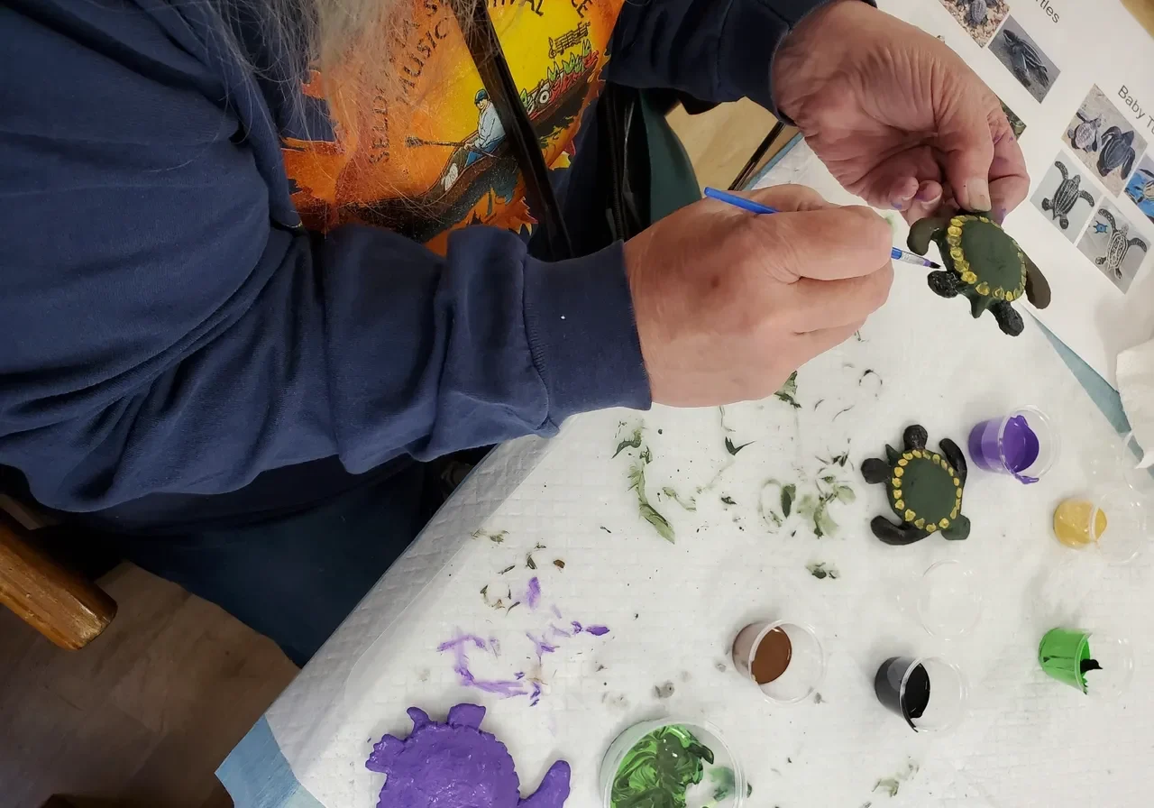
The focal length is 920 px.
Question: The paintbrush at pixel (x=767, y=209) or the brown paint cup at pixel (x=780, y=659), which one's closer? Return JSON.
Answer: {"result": "paintbrush"}

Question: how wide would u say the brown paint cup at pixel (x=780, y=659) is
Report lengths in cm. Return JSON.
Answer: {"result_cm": 5.3}

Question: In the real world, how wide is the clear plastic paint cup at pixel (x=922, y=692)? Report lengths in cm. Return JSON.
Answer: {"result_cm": 5.1}

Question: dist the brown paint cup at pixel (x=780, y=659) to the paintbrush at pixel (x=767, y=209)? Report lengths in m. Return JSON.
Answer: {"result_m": 0.295}

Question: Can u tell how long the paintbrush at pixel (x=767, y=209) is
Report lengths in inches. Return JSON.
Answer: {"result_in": 5.6}

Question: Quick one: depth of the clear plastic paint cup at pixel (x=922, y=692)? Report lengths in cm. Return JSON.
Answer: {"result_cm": 64.3}

